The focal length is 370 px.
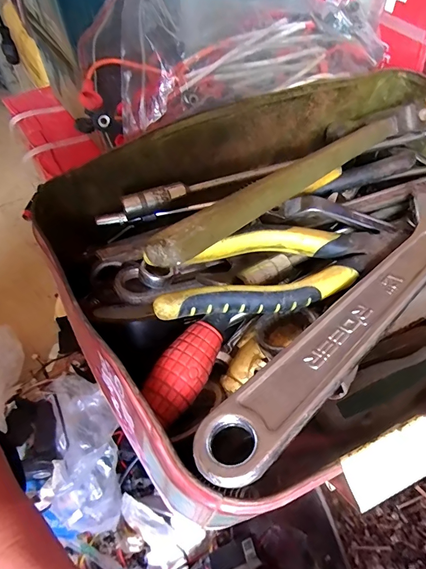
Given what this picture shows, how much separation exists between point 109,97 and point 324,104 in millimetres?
220

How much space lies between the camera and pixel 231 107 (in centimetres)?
32.8

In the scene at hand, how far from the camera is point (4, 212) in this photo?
1.101 m

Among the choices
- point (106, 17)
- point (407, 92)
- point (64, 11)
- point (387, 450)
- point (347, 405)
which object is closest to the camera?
point (387, 450)

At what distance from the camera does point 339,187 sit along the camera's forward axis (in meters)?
0.298

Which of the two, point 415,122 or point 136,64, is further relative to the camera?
point 415,122

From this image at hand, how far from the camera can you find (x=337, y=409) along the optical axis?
201 mm

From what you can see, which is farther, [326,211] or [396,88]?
[396,88]

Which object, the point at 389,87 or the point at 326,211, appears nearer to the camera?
the point at 326,211

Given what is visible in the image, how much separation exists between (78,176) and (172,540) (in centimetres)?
57.5

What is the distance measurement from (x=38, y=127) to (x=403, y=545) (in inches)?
26.42

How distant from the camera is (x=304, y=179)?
0.770ft

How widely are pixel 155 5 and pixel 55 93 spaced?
27.5 cm

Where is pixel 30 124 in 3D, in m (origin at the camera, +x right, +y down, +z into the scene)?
(-0.221, -0.194, 0.448)

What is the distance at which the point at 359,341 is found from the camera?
17.6 cm

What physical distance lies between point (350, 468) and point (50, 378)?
752 mm

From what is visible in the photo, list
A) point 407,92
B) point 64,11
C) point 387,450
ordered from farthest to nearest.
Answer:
point 407,92 > point 64,11 > point 387,450

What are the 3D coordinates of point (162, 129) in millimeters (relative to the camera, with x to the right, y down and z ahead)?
(-41, -126, 301)

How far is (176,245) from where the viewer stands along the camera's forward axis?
0.532ft

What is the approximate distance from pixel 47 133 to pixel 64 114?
0.044 meters

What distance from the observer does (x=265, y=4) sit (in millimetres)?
385

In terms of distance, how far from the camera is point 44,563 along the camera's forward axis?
0.209 m

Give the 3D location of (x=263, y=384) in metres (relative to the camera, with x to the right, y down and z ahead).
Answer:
(0.023, 0.045, 0.166)
